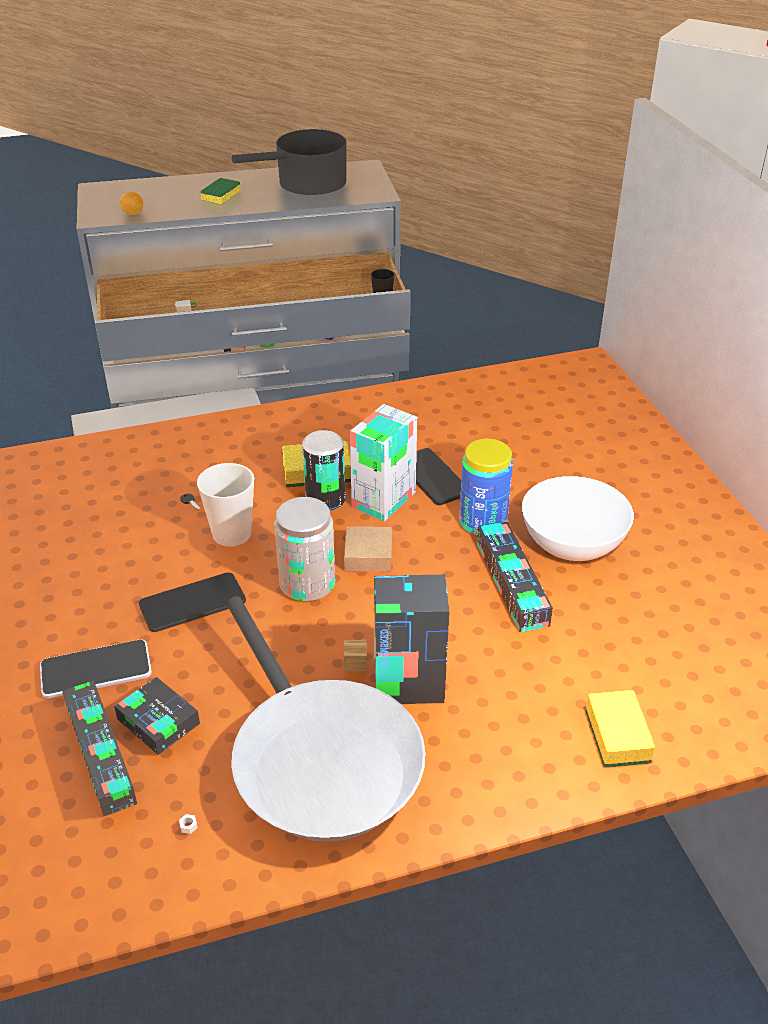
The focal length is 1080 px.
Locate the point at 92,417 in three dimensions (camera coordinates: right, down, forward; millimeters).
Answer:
(-794, -257, 2944)

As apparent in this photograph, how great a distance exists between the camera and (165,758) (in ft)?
4.560

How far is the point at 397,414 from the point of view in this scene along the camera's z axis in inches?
67.47

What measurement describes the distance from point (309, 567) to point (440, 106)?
2870 millimetres

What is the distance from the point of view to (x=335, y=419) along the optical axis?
6.471ft

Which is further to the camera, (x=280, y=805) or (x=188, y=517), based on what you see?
(x=188, y=517)

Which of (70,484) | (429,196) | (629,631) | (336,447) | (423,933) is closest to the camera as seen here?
(629,631)

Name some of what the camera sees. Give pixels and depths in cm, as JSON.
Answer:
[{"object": "sponge", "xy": [619, 729], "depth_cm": 138.2}, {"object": "phone", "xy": [436, 478], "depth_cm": 182.5}]

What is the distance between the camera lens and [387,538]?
1.674 m

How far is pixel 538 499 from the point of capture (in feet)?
5.660

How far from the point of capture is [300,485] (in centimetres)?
181.9

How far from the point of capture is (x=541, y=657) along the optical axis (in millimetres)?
1524

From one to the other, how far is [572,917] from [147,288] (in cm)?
204.5

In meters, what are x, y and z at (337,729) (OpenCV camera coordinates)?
(-0.061, 0.286, 1.421)

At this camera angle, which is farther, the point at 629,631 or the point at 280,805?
the point at 629,631

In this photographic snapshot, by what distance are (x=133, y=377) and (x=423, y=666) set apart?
70.90 inches

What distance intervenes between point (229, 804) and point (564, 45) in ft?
9.953

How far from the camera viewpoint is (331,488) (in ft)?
5.699
